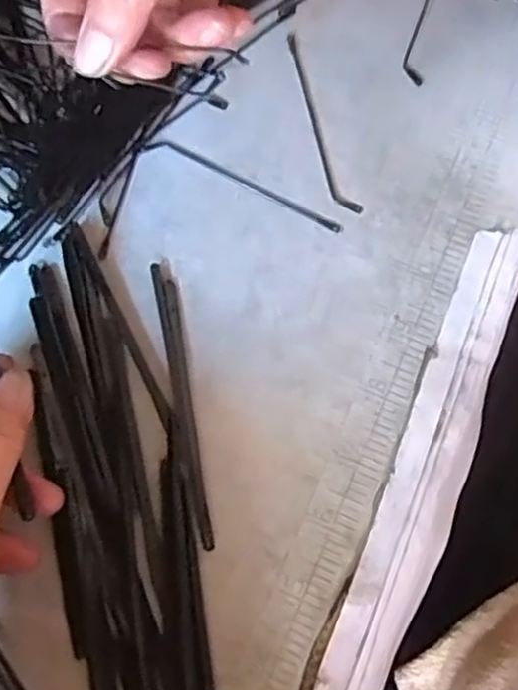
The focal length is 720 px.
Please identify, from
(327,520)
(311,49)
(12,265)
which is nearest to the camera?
(327,520)

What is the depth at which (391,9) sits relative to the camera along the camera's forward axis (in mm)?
307

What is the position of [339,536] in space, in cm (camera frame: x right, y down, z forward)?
(2.8, 6.6, 24.8)

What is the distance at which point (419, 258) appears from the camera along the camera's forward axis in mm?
278

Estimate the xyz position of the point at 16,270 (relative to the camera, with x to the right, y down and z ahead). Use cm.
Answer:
(-9.5, -2.9, 27.7)

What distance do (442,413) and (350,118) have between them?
127 millimetres

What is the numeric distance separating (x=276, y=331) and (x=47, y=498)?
0.101 metres

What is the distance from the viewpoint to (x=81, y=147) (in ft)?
0.951

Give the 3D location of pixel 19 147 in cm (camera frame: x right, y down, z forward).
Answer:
(-9.8, -8.1, 29.0)

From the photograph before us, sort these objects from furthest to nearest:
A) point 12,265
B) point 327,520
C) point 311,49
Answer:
point 311,49 > point 12,265 > point 327,520

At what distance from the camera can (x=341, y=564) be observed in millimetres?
245

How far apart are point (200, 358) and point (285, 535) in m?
0.070

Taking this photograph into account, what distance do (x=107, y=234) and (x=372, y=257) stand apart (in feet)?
0.341

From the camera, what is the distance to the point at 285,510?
25.1cm

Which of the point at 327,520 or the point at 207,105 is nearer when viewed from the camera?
the point at 327,520

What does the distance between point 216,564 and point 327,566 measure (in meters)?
0.038

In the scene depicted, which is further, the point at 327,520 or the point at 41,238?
the point at 41,238

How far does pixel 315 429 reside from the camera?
259 millimetres

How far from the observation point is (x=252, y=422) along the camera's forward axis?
25.9 cm

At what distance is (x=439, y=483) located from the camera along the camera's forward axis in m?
0.251

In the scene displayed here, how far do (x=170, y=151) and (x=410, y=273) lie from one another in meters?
0.108

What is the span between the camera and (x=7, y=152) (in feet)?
0.953
